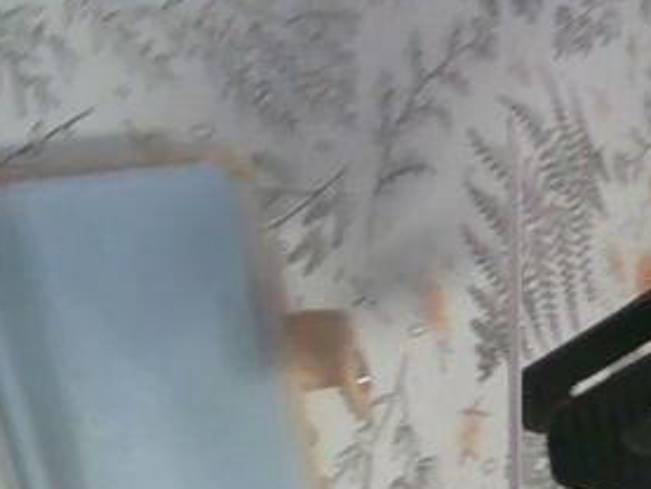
[request] which is deeper the surface at 400,250 or the surface at 151,156
Answer in a sentence.
[reply] For the surface at 400,250 versus the surface at 151,156, the deeper object is the surface at 400,250.
[request] Order the surface at 113,48 and the surface at 325,278 by distance to the camera: which is closest? Answer in a sentence.
[reply] Out of the surface at 113,48 and the surface at 325,278, closest to the camera is the surface at 113,48.
[request] What is the distance between the camera and the surface at 273,1? Answer in a sentence.
[reply] The camera depth at the surface at 273,1 is 29.3 cm.
[request] which of the surface at 31,363 and the surface at 452,48 does the camera see from farther away
Answer in a sentence.
[reply] From the camera's viewpoint, the farther of the surface at 31,363 and the surface at 452,48 is the surface at 452,48.
